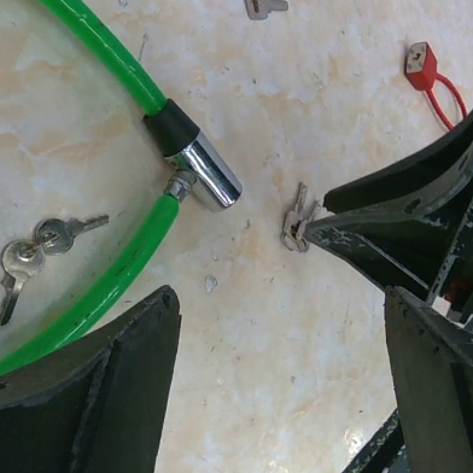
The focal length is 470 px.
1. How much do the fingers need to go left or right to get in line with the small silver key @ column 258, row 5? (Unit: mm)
About 16 mm to the left, I think.
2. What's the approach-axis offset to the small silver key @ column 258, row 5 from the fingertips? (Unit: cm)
Estimated 21.5 cm.
